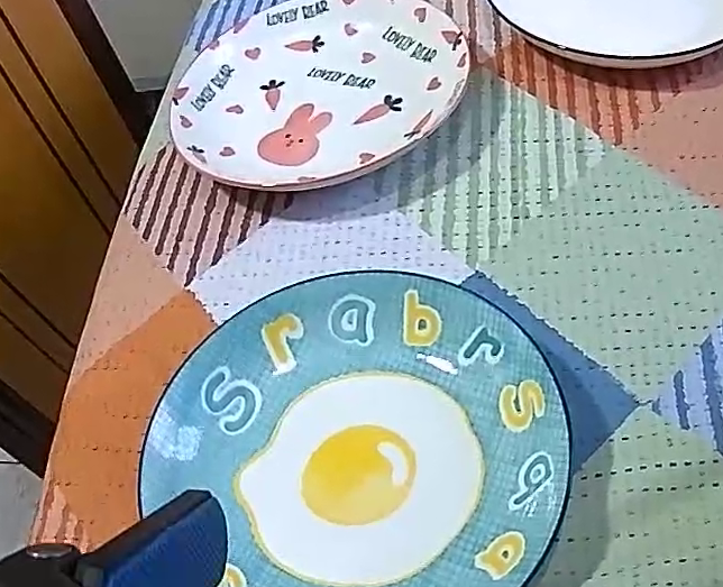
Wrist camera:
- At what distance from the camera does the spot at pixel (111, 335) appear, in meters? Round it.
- 0.49 meters or so.
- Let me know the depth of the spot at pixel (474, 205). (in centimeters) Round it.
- Its depth is about 48 centimeters.
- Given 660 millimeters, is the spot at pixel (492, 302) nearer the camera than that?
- yes
